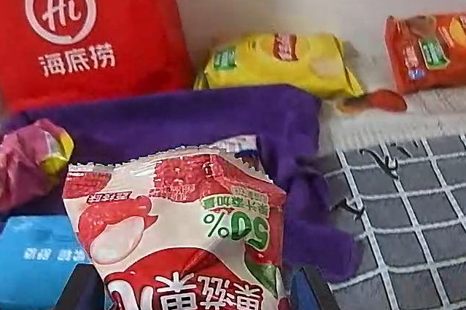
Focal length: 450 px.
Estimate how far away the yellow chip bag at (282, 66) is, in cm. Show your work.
Physical size ≈ 16.3 cm
Opposite edges: (205, 66), (346, 66)
Size in the image = 346 - 205 = 141 px
Distance from the camera = focal length · physical size / size in the image = 450 · 16.3 / 141 = 52.0 cm
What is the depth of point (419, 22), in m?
0.498
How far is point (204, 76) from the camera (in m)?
0.501
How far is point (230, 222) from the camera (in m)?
0.108
